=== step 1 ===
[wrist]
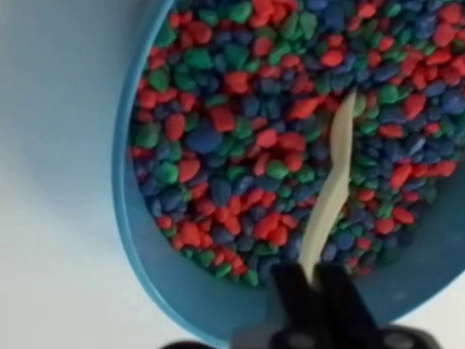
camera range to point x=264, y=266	260mm
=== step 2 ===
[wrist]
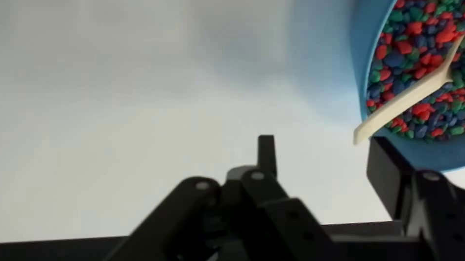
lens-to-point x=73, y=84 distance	209mm
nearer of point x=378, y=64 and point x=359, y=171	point x=378, y=64
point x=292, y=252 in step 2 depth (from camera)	81mm
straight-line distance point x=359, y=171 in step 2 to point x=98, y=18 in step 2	244mm
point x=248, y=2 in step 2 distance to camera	206mm
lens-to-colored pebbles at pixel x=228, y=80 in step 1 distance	229mm
